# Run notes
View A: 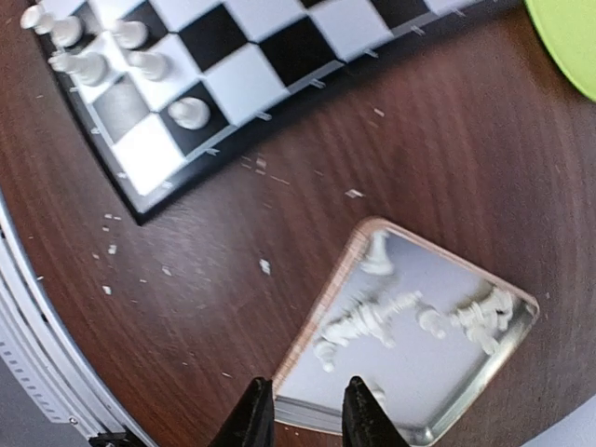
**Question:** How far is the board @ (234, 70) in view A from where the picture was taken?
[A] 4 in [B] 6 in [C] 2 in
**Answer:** B

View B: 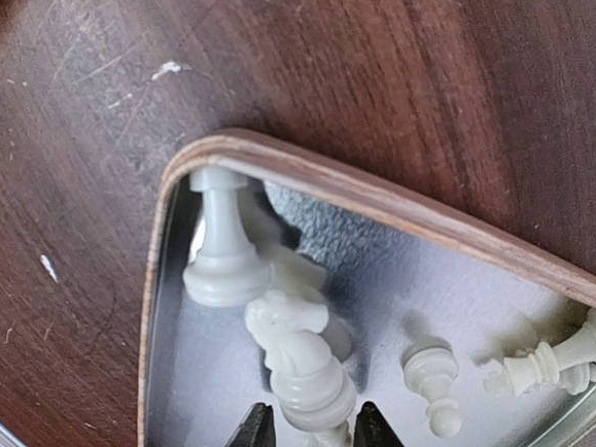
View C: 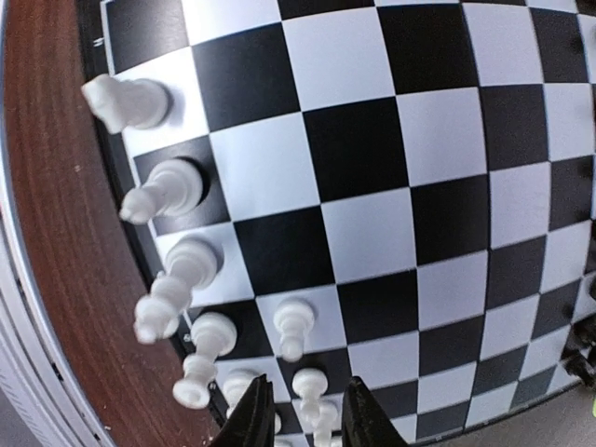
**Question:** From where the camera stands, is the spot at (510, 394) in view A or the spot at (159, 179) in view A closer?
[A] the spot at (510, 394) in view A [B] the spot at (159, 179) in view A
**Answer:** B

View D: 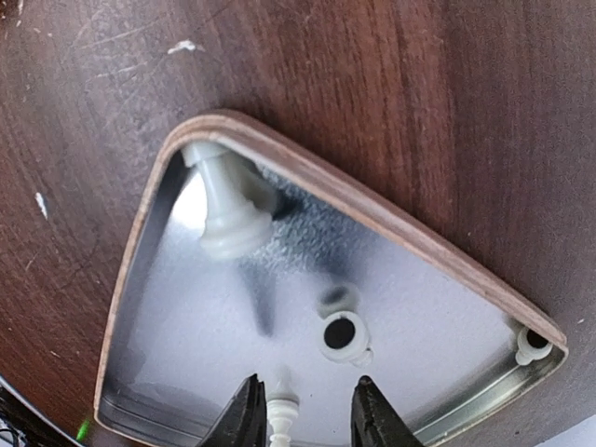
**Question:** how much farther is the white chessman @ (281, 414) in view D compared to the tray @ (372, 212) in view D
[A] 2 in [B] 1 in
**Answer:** A

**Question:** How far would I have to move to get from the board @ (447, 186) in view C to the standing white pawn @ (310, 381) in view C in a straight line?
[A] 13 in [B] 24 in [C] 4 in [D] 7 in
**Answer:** C

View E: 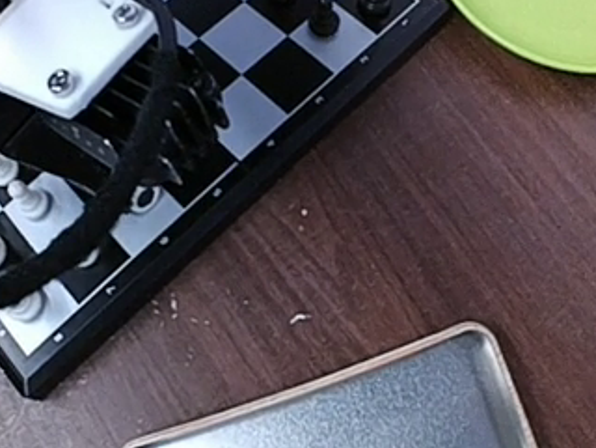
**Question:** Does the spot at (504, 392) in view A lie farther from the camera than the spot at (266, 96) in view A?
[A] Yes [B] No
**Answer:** A

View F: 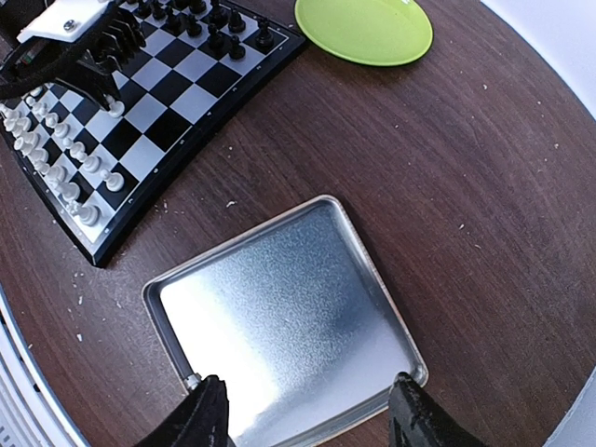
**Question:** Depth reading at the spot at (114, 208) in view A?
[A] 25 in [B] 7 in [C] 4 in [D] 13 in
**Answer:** B

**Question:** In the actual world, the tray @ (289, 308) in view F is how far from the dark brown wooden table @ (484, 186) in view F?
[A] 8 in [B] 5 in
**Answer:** A

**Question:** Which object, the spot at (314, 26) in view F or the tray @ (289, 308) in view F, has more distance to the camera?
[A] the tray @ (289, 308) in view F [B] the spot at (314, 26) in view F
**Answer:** B

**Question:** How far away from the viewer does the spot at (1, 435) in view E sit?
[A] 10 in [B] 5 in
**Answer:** A

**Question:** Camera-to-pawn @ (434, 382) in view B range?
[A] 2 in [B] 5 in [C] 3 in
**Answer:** C

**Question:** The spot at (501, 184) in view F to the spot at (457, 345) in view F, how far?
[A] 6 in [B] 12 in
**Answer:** A

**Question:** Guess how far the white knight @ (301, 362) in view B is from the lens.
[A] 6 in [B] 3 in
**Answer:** B

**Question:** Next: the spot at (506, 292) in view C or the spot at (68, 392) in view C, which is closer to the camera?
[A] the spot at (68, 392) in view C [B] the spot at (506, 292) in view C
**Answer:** B

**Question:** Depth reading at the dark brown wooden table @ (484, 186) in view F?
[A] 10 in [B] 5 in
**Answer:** A

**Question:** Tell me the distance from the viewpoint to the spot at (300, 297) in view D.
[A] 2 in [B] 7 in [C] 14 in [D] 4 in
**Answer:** D

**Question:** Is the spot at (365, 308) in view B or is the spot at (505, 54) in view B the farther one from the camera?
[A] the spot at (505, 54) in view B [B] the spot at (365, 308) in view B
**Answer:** B

